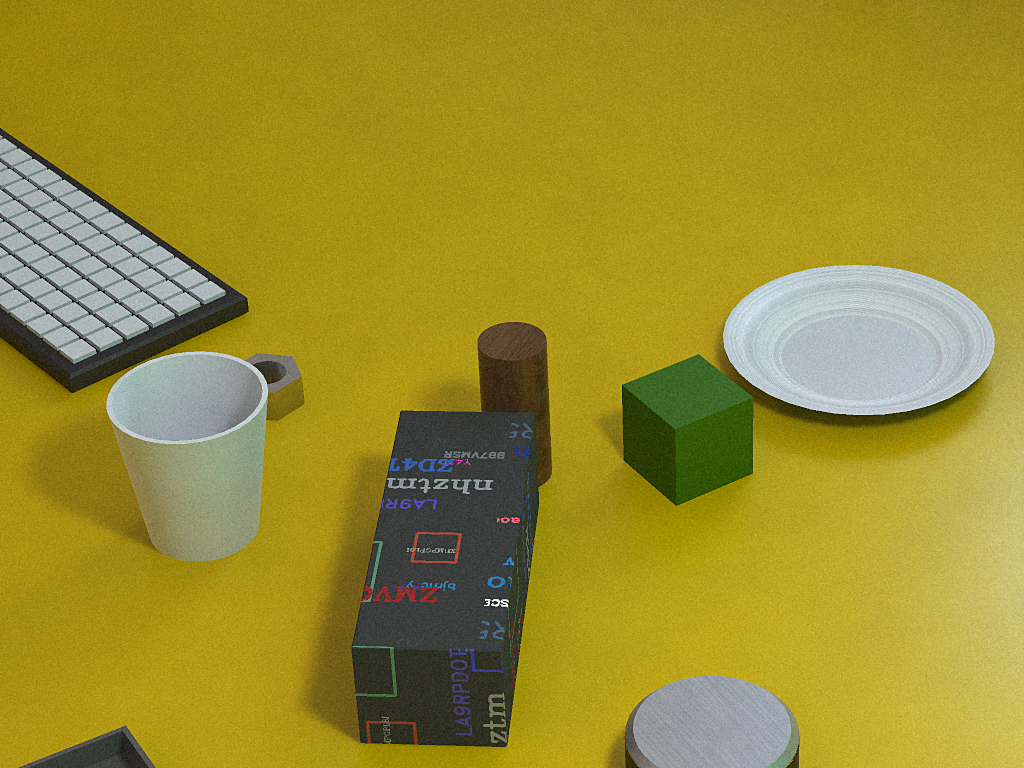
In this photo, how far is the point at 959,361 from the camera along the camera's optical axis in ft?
5.483

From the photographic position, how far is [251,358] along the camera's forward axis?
5.545ft

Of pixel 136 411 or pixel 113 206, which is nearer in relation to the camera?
pixel 136 411

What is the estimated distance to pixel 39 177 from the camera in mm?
1885

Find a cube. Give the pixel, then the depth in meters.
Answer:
(687,429), 1.562 meters

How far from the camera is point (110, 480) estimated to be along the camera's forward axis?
163.0 cm

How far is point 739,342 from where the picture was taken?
1691 mm

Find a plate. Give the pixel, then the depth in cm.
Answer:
(858, 340), 170.8 cm

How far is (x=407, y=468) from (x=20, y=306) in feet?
1.174

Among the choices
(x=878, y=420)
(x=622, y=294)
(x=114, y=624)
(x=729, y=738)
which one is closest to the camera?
(x=729, y=738)

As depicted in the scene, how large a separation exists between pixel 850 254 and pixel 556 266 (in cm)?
18.6

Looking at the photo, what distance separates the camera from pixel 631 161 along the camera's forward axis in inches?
74.90

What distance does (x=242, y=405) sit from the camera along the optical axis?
61.96 inches

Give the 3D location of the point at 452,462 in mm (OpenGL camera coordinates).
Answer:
(-32, -42, -1521)

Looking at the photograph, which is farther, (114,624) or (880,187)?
(880,187)

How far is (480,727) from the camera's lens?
4.663ft

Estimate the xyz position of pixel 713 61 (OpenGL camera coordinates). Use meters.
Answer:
(0.143, 0.229, -2.013)

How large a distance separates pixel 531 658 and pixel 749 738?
15.5 cm

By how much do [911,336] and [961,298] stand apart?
0.128 ft
